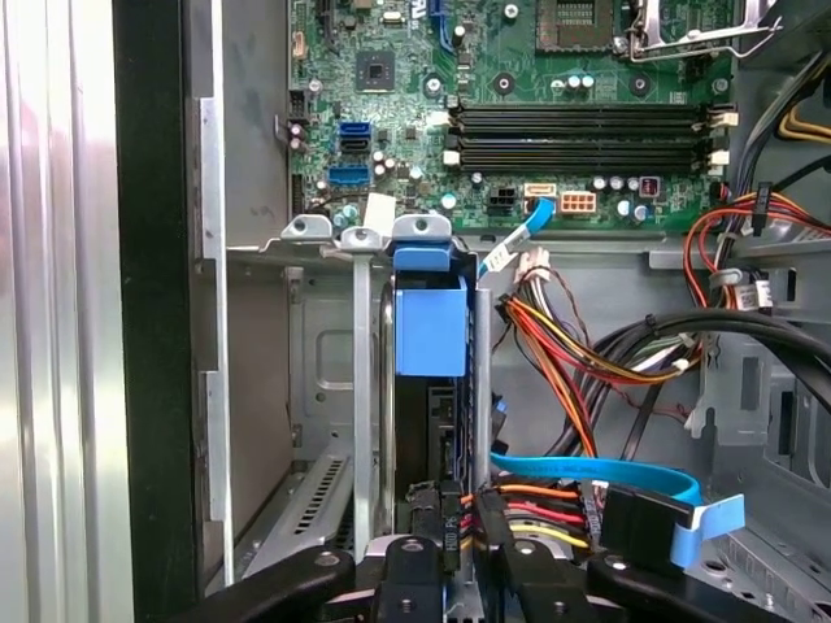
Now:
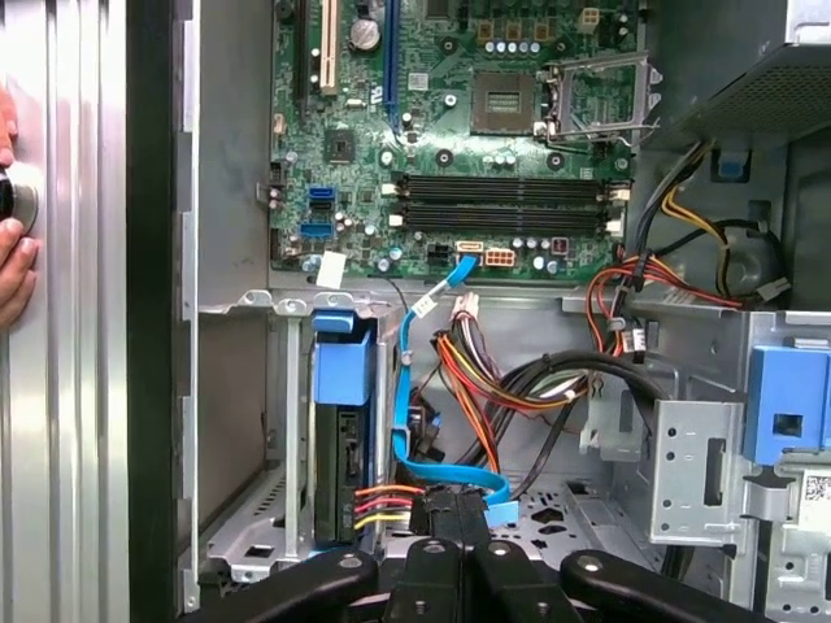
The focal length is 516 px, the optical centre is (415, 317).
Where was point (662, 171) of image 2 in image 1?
[766, 96]
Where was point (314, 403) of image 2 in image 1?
[394, 375]
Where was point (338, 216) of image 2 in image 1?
[376, 156]
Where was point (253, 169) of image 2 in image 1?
[271, 97]
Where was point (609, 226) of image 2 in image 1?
[715, 158]
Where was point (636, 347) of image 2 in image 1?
[761, 303]
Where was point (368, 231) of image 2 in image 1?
[413, 175]
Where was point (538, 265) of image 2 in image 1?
[623, 211]
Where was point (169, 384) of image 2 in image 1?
[187, 356]
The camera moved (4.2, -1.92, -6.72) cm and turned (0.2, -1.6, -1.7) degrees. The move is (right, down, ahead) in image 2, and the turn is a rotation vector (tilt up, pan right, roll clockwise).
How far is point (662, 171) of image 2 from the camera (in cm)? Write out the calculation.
Match in image 1: (766, 96)
Lens distortion: small
Without the rotation = (766, 96) rotated by (-0.2, 1.6, 1.7) degrees = (794, 105)
Disparity in x = 794 − 662 = 132 px
Pixels from centre = 794 − 415 = 379 px
Depth = (focal length × move right − pixels from centre × move ahead) / disparity = (516 × 4.2 − 379 × (-6.72)) / 132 = (2167.2 − (-2546.88)) / 132 = 4714.08 / 132 = 35.7 cm
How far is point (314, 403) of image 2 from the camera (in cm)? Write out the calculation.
Match in image 1: (394, 375)
Lens distortion: small
Without the rotation = (394, 375) rotated by (-0.2, 1.6, 1.7) degrees = (407, 376)
Disparity in x = 407 − 314 = 93 px
Pixels from centre = 407 − 415 = -8 px
Depth = (focal length × move right − pixels from centre × move ahead) / disparity = (516 × 4.2 − (-8) × (-6.72)) / 93 = (2167.2 − 53.76) / 93 = 2113.44 / 93 = 22.7 cm
